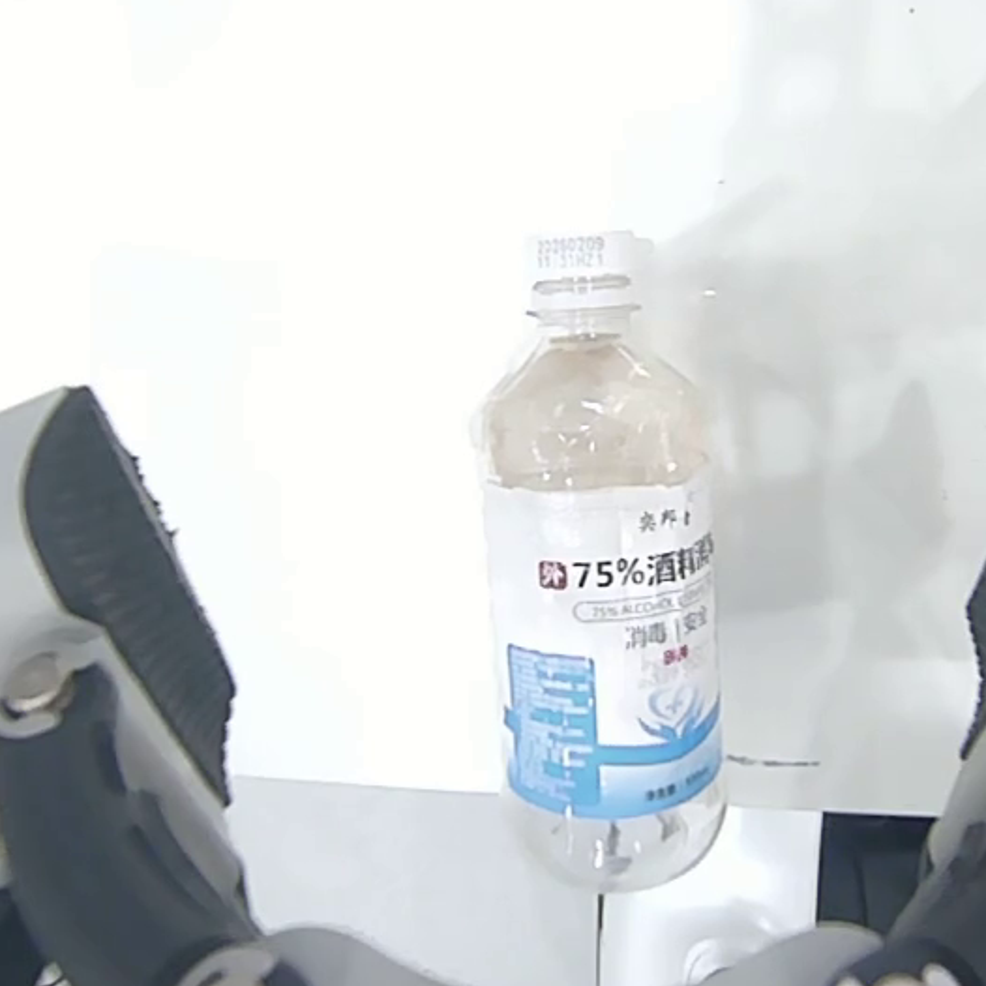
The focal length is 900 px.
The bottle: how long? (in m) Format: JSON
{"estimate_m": 0.171}
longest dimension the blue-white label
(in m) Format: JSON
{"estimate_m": 0.083}
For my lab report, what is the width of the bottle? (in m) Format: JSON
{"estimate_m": 0.056}
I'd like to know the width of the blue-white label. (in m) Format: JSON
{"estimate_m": 0.055}
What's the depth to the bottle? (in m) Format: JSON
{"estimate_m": 0.215}
